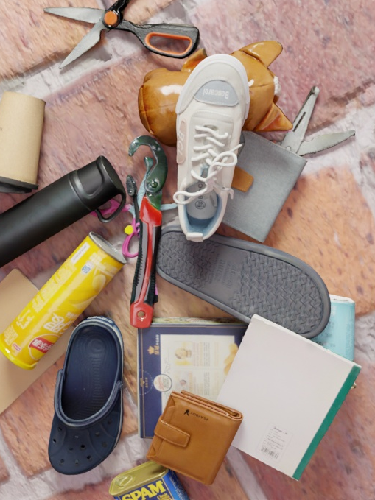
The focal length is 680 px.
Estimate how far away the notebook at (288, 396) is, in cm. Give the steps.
Opposite edges: (308, 339), (250, 456)
Actual span across the line of sight ~ 17.6 cm
Span in pixels = sqrt((308 - 250)**2 + (456 - 339)**2) = 131 px
Distance = focal length * actual span / span in pixels = 680 * 17.6 / 131 = 91.4 cm
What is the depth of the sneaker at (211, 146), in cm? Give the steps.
Opposite edges: (222, 53), (187, 238)
Actual span across the line of sight ~ 23.4 cm
Span in pixels = sqrt((222 - 187)**2 + (238 - 53)**2) = 188 px
Distance = focal length * actual span / span in pixels = 680 * 23.4 / 188 = 84.6 cm
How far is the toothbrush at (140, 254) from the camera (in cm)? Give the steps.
Opposite edges: (141, 185), (145, 303)
Actual span across the line of sight ~ 16.9 cm
Span in pixels = sqrt((145 - 141)**2 + (303 - 185)**2) = 118 px
Distance = focal length * actual span / span in pixels = 680 * 16.9 / 118 = 97.4 cm
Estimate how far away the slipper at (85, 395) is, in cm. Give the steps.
Opposite edges: (98, 315), (79, 474)
Actual span across the line of sight ~ 23.5 cm
Span in pixels = sqrt((98 - 79)**2 + (474 - 315)**2) = 160 px
Distance = focal length * actual span / span in pixels = 680 * 23.5 / 160 = 99.9 cm
